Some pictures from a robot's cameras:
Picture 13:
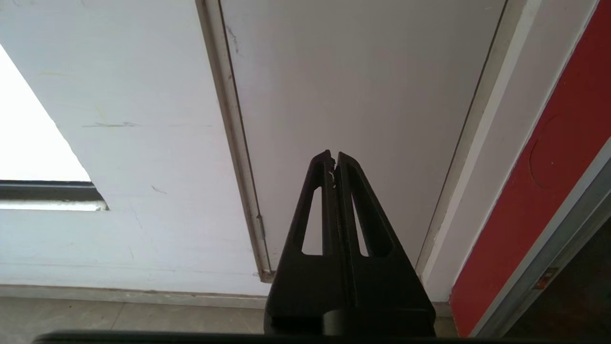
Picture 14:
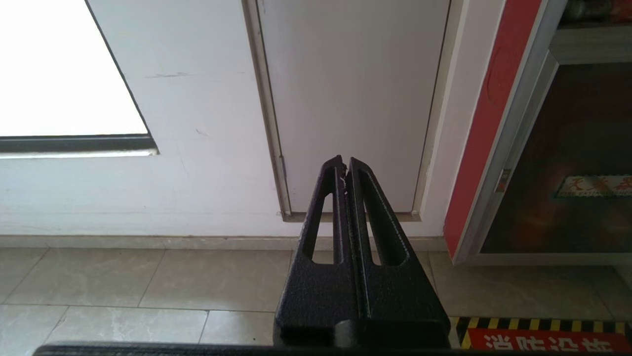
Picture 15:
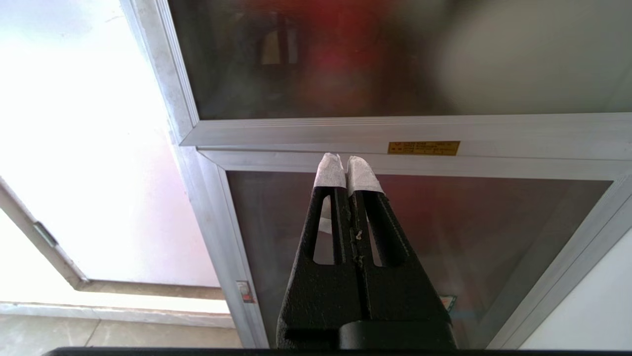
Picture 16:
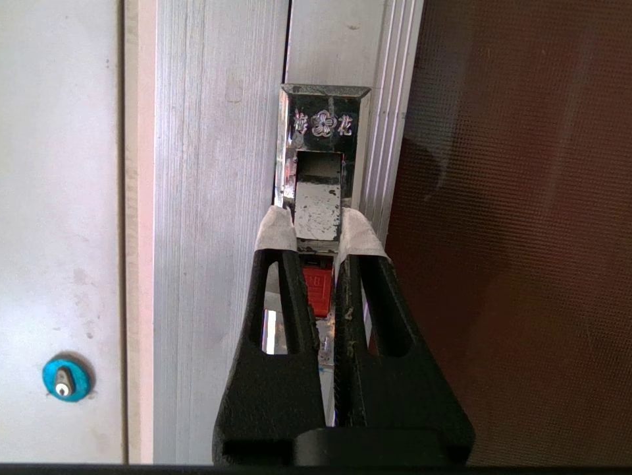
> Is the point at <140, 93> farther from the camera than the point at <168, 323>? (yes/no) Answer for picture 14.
No
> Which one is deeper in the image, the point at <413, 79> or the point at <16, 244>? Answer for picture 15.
The point at <16, 244>
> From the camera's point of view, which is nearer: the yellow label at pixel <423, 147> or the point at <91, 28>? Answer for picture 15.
The yellow label at pixel <423, 147>
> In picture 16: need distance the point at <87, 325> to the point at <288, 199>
Roughly 332 millimeters
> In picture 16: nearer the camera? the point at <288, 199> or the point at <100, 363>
The point at <288, 199>
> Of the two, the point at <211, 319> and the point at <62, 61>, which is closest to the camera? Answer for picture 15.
The point at <62, 61>
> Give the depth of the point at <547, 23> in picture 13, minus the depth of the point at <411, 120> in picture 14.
-515 millimeters
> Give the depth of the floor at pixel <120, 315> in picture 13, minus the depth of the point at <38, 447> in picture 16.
772 millimeters
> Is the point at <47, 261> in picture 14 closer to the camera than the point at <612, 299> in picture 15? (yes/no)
No
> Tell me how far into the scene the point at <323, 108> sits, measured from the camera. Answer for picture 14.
Roughly 1016 millimeters
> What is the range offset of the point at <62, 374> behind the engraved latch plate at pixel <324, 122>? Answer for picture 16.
Roughly 253 millimeters
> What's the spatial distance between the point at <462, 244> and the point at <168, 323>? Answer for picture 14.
Roughly 1107 millimeters
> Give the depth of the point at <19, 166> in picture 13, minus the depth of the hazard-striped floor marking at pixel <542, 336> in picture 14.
-193 millimeters
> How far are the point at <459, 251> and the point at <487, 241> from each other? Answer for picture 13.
Roughly 113 millimeters
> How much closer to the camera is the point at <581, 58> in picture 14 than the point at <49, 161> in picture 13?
198 millimeters
